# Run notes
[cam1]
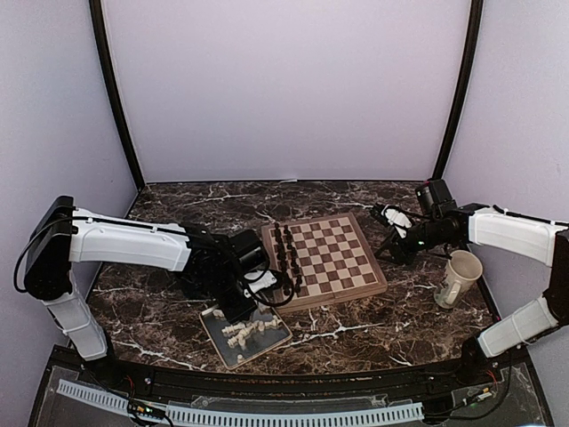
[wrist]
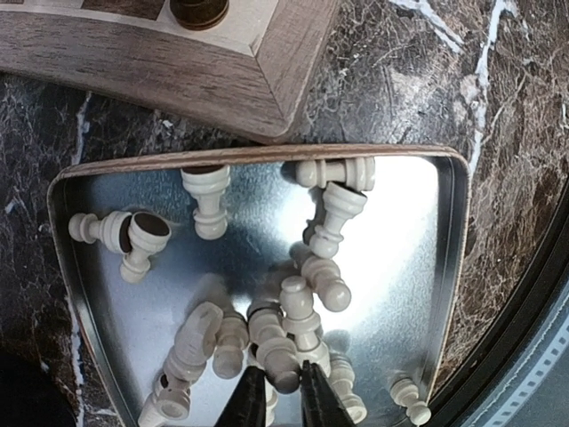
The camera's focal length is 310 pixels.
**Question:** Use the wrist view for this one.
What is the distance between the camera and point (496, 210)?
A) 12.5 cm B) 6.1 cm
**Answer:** A) 12.5 cm

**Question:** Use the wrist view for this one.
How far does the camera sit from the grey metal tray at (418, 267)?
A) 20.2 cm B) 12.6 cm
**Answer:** B) 12.6 cm

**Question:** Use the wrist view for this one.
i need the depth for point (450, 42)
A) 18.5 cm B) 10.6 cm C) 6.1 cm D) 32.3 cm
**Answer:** B) 10.6 cm

